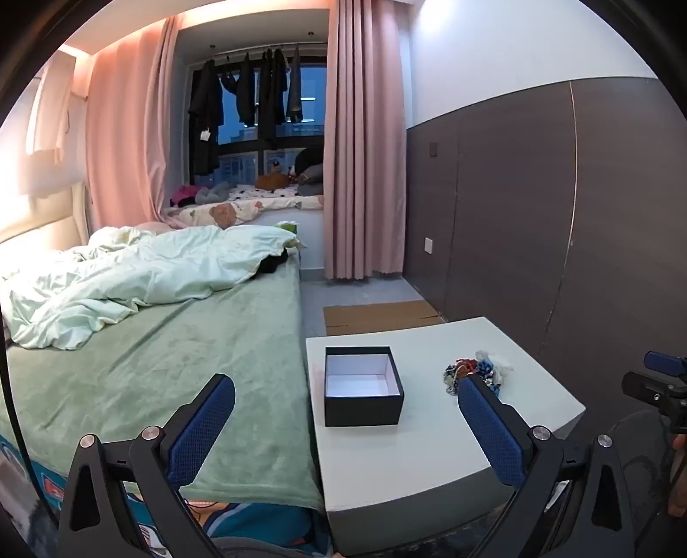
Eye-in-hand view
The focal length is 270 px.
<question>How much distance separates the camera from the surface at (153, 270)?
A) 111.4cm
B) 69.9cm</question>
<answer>B</answer>
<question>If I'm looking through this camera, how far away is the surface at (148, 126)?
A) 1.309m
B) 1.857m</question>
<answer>A</answer>
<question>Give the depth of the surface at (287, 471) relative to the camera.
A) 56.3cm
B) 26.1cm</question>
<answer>B</answer>
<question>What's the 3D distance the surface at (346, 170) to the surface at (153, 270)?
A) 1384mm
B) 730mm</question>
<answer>A</answer>
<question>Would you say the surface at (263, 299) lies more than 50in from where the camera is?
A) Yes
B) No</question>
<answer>B</answer>
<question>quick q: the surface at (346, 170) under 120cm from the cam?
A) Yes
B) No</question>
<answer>B</answer>
